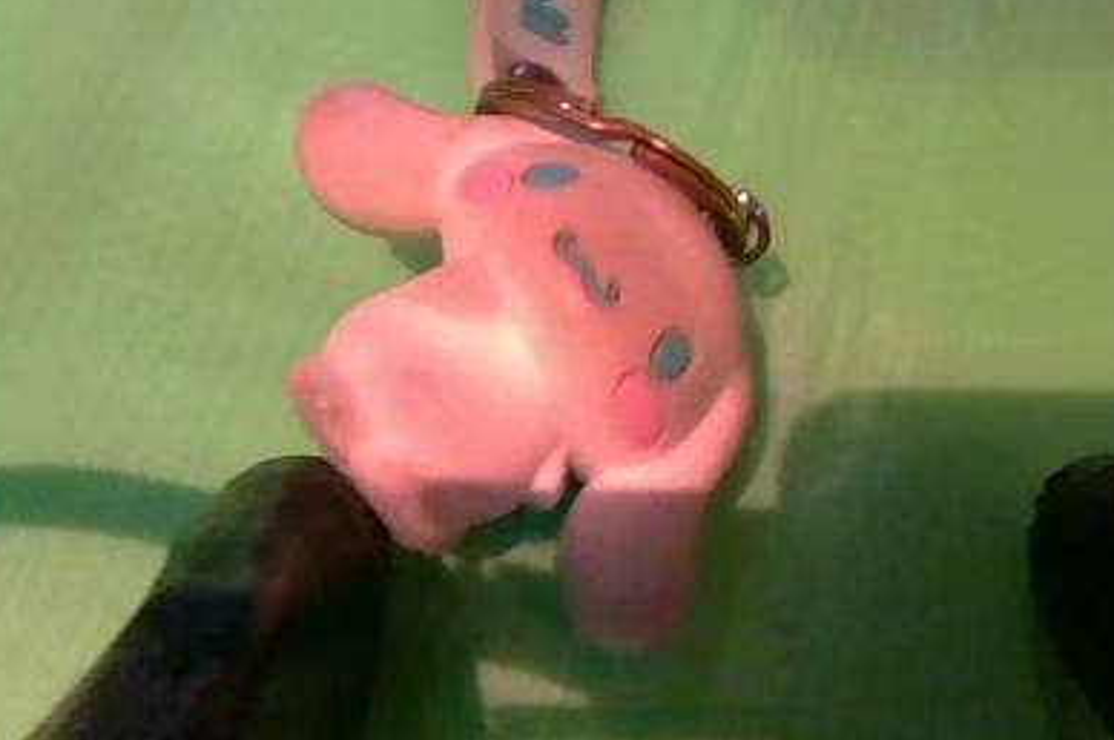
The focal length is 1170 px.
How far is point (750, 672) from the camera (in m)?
0.104
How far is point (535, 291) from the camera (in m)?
0.095
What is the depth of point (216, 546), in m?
0.079
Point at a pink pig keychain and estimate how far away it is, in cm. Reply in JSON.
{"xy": [569, 345], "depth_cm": 9.4}
